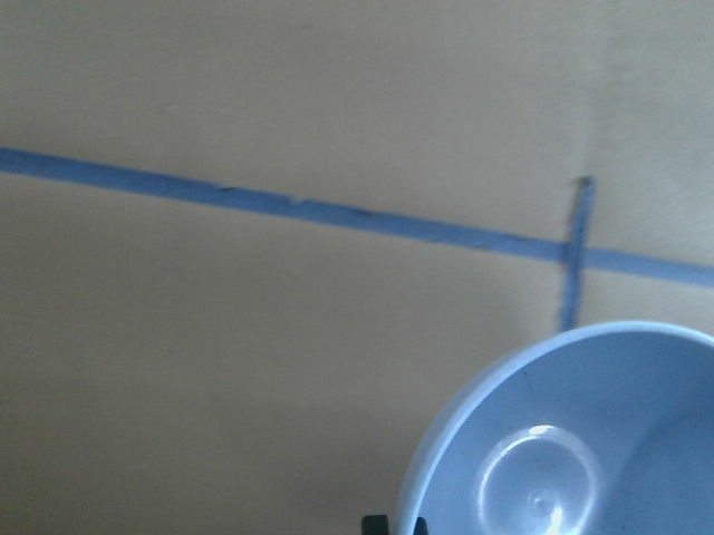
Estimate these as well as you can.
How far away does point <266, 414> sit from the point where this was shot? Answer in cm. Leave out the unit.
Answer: 22
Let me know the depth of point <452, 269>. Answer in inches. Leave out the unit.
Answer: 9
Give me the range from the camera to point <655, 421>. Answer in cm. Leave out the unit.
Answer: 19
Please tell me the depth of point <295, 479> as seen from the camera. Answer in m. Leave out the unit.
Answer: 0.22
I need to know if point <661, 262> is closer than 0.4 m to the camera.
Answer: yes
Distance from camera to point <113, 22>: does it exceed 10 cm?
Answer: yes
